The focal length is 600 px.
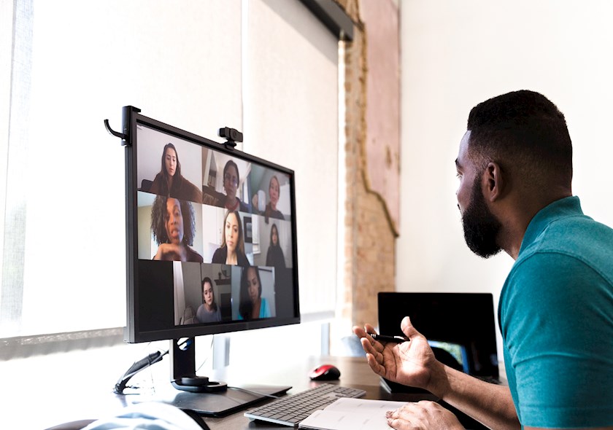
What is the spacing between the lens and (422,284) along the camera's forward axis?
491 centimetres

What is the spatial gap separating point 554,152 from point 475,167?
0.51ft

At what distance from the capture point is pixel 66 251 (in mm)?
1863

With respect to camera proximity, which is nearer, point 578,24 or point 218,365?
point 218,365

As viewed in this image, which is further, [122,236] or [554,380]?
[122,236]

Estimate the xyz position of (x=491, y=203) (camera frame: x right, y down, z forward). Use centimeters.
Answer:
(38, -2, 124)

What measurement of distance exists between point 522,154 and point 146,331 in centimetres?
84

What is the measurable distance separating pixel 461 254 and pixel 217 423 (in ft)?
12.4

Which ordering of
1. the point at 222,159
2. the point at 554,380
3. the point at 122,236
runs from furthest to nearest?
1. the point at 122,236
2. the point at 222,159
3. the point at 554,380

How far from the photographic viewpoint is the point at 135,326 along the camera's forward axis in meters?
1.22

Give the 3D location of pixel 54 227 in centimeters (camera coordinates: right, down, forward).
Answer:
(-76, 4, 183)

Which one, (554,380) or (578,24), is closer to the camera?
(554,380)

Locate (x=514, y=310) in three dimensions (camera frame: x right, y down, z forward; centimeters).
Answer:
(34, 16, 99)

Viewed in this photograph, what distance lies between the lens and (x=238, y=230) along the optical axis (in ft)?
5.24

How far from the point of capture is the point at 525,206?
3.88 feet

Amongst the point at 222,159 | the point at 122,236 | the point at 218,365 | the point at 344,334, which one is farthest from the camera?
the point at 344,334

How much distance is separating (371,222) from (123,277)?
8.78 ft

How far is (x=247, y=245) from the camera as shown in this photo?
5.34 feet

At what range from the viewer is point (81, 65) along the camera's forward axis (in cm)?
195

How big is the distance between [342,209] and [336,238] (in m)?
0.21

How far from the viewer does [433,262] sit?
4.88 m

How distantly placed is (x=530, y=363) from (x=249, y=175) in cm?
96

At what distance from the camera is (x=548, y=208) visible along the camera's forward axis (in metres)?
1.14
